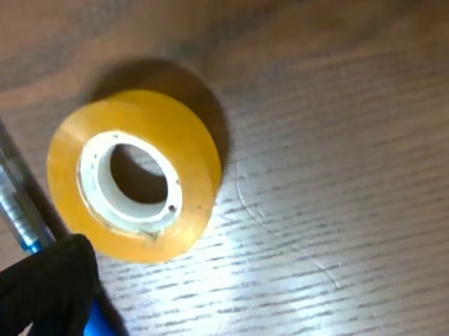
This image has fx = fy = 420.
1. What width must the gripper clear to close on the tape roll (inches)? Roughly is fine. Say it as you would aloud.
Two inches.
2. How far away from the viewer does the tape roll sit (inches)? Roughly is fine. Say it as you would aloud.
Five inches.
